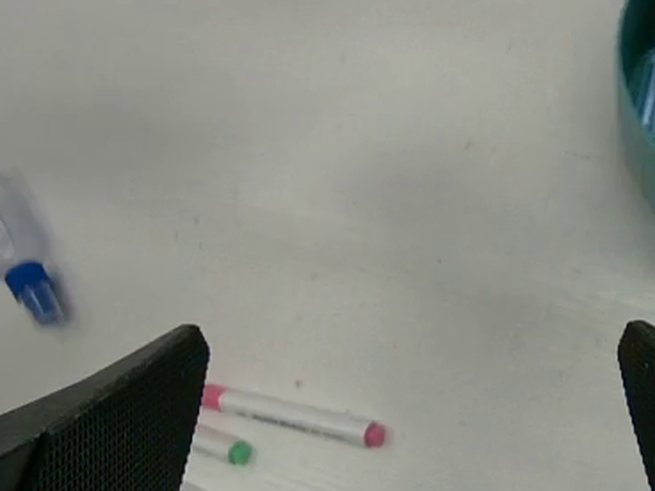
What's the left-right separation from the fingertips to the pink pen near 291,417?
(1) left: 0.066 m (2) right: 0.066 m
(1)
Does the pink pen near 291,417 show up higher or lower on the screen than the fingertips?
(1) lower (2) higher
(1)
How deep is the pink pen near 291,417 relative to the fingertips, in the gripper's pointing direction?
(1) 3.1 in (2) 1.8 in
(1)
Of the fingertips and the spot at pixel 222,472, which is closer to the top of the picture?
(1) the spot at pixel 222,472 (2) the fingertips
(2)
